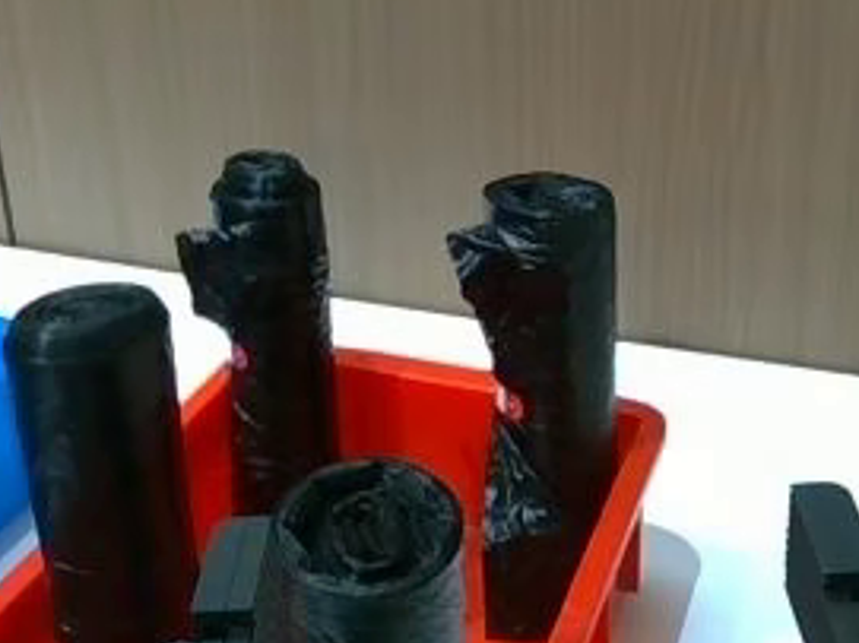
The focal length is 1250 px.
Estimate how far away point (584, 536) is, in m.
0.435
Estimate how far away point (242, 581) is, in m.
0.146
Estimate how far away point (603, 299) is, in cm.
41.5
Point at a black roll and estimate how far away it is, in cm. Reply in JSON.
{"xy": [534, 270], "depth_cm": 40.6}
